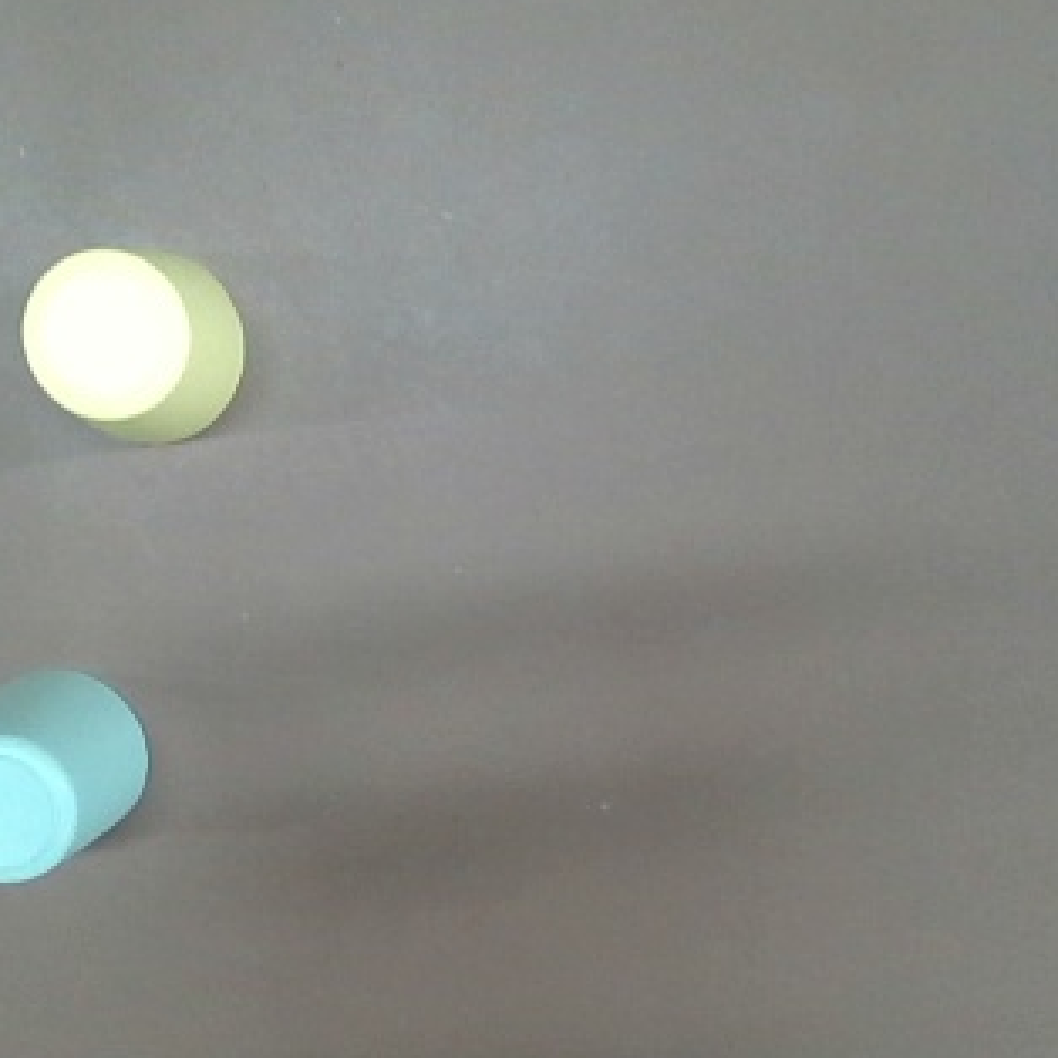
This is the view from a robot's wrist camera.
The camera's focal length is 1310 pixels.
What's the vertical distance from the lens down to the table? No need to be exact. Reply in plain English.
It's 532 mm up.
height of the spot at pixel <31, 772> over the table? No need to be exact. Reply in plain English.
It's 83 mm up.
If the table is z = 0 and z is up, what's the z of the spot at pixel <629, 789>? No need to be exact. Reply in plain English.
Its height is 0 mm.
